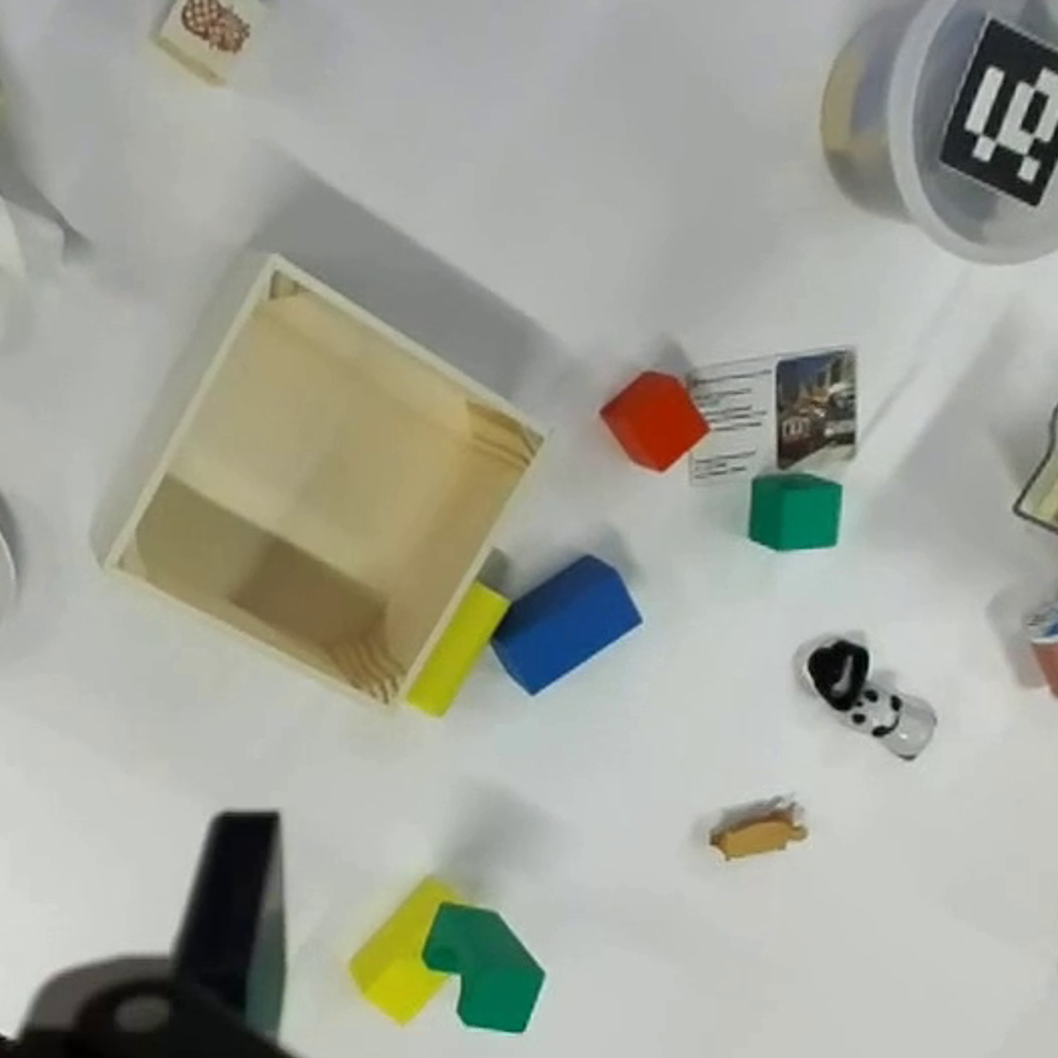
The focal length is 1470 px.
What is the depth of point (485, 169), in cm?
59.7
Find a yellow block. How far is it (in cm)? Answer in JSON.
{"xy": [397, 962], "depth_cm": 66.6}
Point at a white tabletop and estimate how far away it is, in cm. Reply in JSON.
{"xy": [73, 783], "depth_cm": 62.5}
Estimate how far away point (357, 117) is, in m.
0.577
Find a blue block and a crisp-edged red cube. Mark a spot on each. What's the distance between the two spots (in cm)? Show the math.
Blue block: pixel (564, 626), depth ≈ 63.7 cm
Crisp-edged red cube: pixel (656, 421), depth ≈ 62.2 cm
Offset across the image ≈ 9.4 cm
Depth offset = 63.7 - 62.2 = 1.5 cm
Straight-line distance = √(offset across the image² + depth offset²) = √(9.4² + 1.5²) = 9.5 cm
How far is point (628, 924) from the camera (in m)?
0.729
